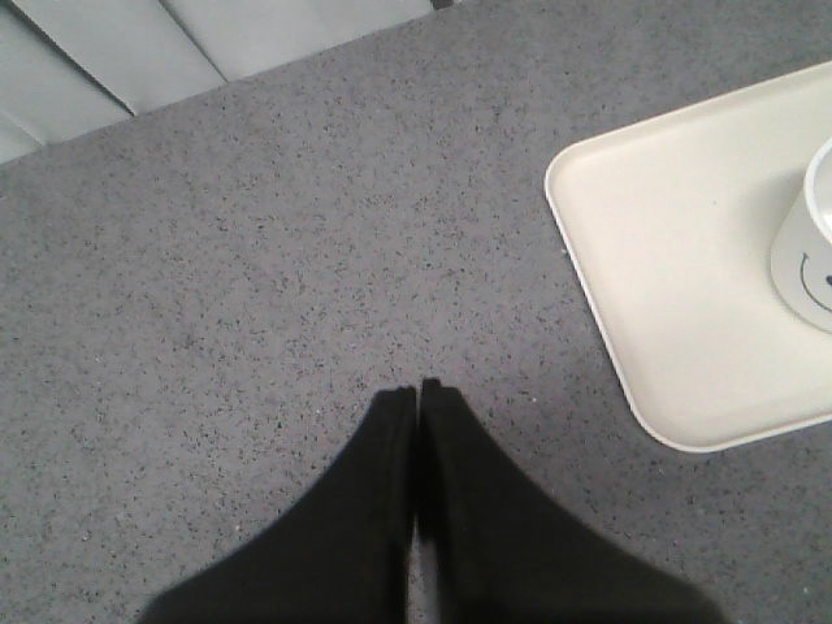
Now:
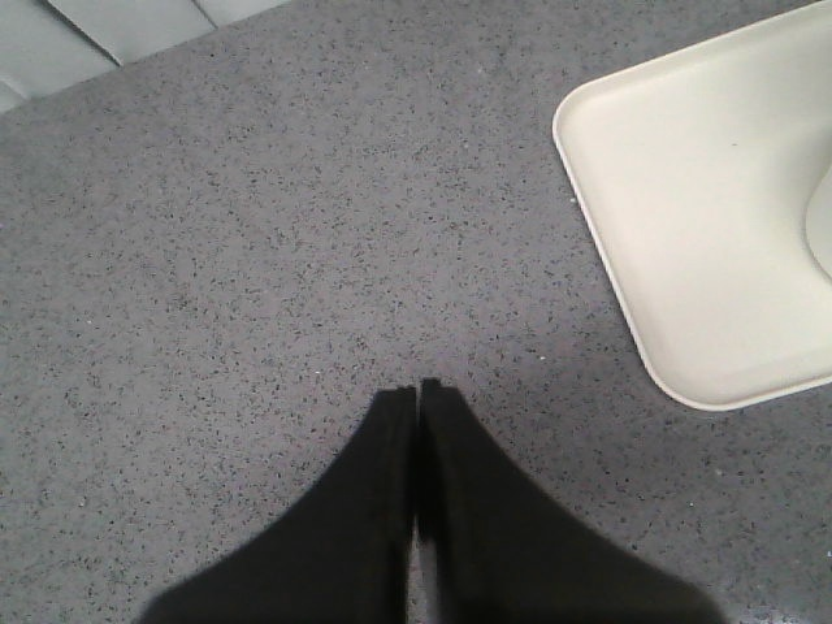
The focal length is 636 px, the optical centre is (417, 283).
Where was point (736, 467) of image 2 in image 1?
[717, 506]
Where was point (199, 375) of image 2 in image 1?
[203, 412]
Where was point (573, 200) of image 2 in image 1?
[564, 251]
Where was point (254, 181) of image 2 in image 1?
[261, 227]
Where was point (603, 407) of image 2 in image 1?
[592, 448]
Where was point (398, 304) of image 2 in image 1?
[397, 347]
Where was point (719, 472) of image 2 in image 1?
[701, 511]
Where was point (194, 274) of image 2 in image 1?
[201, 315]
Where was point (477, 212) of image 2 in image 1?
[473, 260]
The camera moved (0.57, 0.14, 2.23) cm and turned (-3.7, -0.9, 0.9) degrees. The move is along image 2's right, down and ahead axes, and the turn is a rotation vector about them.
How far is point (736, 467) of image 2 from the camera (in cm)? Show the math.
In image 1: (717, 506)
Lens distortion: small
With the camera's turn undone = (717, 506) rotated by (3.7, 0.9, -0.9) degrees = (726, 458)
Parallax in x = 726 - 736 = -10 px
Pixels from centre = 726 - 417 = 309 px
Depth = (focal length * move right - pixels from centre * move ahead) / parallax = (636 * 0.57 - 309 * 2.23) / (-10) = (362.52 - 689.07) / (-10) = -326.55 / (-10) = 32.7 cm
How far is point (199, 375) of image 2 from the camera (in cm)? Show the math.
In image 1: (203, 412)
Lens distortion: small
With the camera's turn undone = (203, 412) rotated by (3.7, 0.9, -0.9) degrees = (218, 372)
Parallax in x = 218 - 199 = 19 px
Pixels from centre = 218 - 417 = -199 px
Depth = (focal length * move right - pixels from centre * move ahead) / parallax = (636 * 0.57 - (-199) * 2.23) / 19 = (362.52 - (-443.77)) / 19 = 806.29 / 19 = 42.4 cm
